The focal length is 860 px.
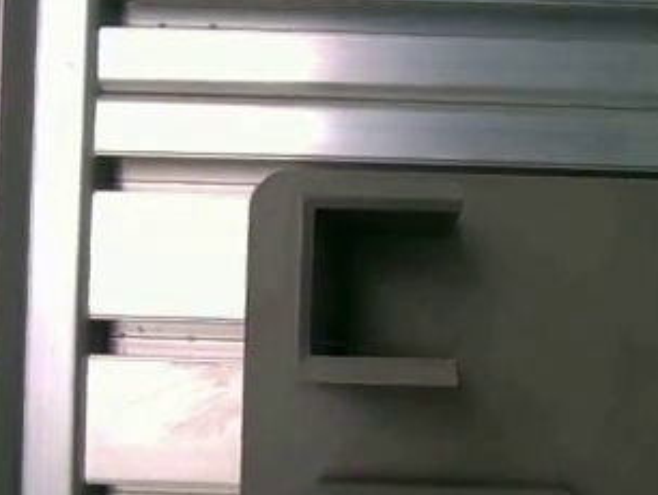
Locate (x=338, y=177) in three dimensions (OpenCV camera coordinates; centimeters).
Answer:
(0.3, -1.6, 20.5)

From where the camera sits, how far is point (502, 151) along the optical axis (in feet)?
0.68

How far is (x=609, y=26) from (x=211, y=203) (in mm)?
106

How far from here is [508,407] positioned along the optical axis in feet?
0.64

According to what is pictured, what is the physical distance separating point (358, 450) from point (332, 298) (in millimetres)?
39

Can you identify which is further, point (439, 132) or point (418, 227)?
point (439, 132)

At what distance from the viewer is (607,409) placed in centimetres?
19.3

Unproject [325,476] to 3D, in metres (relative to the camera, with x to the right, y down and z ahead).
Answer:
(-0.001, 0.054, 0.197)

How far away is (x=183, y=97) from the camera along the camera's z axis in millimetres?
216

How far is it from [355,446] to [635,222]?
8.4 centimetres

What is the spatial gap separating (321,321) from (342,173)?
4.6cm

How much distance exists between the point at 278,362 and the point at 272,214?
0.115 feet

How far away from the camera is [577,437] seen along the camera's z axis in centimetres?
19.3

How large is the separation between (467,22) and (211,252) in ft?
0.28

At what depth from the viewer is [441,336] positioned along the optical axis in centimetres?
19.8

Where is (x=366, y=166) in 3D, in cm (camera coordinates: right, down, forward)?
(0.9, -1.9, 21.1)

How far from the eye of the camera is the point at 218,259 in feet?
0.69

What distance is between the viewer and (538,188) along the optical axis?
20.0 cm

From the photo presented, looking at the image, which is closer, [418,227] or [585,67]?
[418,227]

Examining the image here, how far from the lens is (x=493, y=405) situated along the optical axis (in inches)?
7.69
